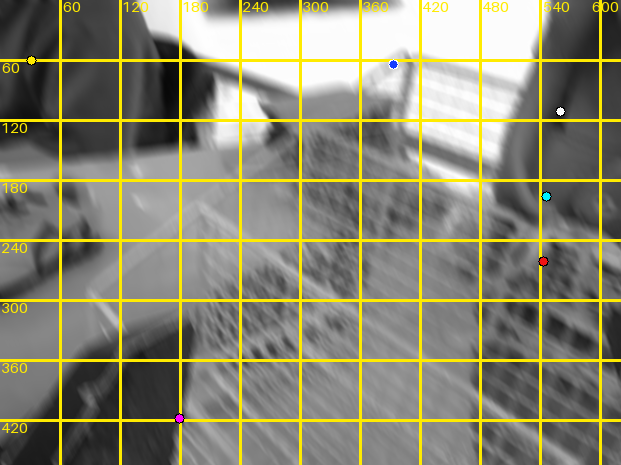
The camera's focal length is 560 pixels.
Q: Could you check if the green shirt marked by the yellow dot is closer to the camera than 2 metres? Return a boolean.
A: true
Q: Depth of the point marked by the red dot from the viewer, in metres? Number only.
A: 0.226
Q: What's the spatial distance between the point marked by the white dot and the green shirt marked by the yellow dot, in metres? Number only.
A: 0.887
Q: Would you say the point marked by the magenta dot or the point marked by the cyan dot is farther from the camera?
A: point marked by the cyan dot
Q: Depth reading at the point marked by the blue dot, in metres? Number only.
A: 0.362
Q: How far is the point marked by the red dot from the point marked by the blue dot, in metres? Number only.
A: 0.186
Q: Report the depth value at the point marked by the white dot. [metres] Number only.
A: 0.230
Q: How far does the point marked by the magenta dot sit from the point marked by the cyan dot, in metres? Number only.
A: 0.194
